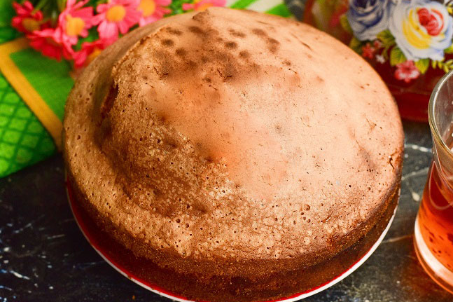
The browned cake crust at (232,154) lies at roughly twenty-two inches from the camera.
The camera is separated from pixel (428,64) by twenty-seven inches.
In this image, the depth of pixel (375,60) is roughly twenty-eight inches.
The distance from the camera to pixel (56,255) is twenty-five inches.
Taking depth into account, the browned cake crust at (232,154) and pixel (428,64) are nine inches apart.
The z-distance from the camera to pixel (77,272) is twenty-five inches.
